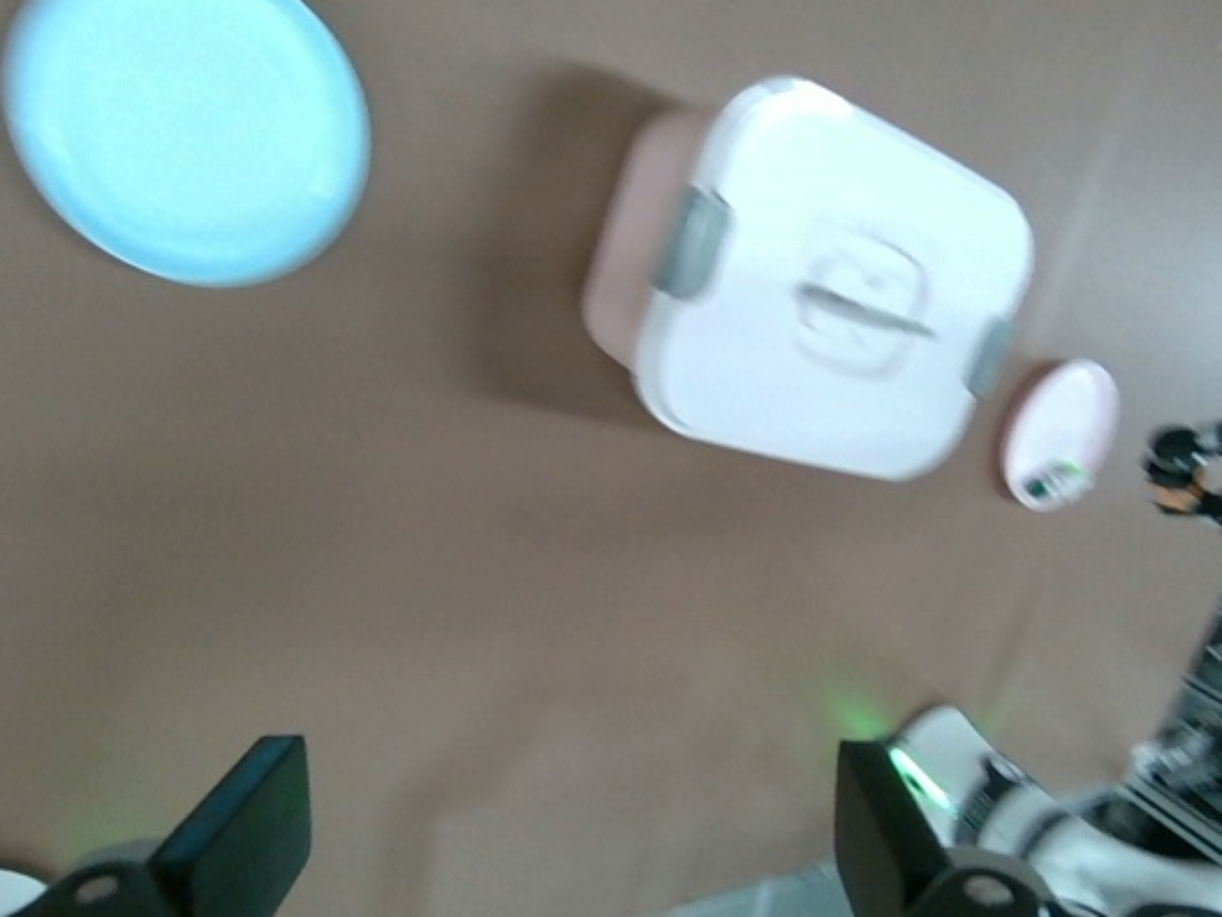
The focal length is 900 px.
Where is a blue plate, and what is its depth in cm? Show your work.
Location: (186, 109)
Edges: (72, 225), (297, 1)
Apparent size = sqrt((297 - 72)^2 + (225 - 1)^2) = 317 px
True size ≈ 18.4 cm
Depth = focal length * true size / apparent size = 900 * 18.4 / 317 = 52.2 cm
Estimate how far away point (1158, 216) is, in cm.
103.6
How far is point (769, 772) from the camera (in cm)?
105.3
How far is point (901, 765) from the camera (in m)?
1.134
